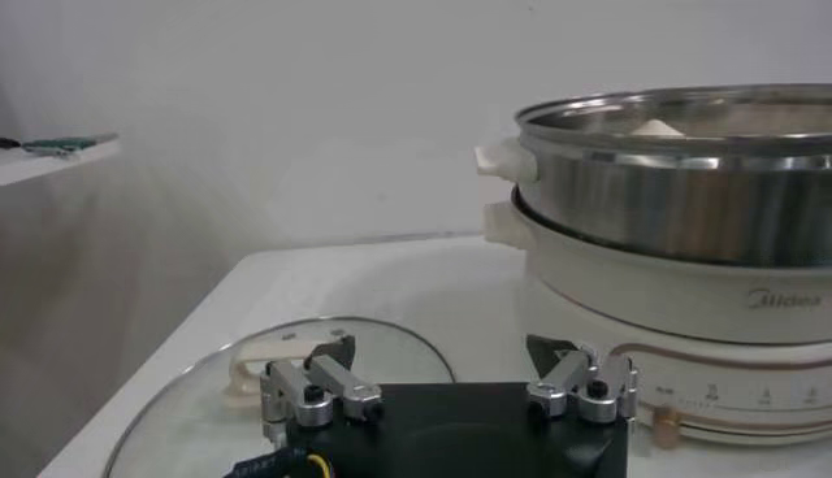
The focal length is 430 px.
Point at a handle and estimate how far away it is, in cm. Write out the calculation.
Pixel: (507, 161)
Opposite edges: (476, 160), (534, 160)
Span in pixels = 534 − 476 = 58 px
Actual span ≈ 4.7 cm
Distance from the camera = focal length × actual span / span in pixels = 430 × 4.7 / 58 = 34.8 cm
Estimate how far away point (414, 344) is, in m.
0.43
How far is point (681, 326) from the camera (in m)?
0.27
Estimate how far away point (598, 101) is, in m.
0.45
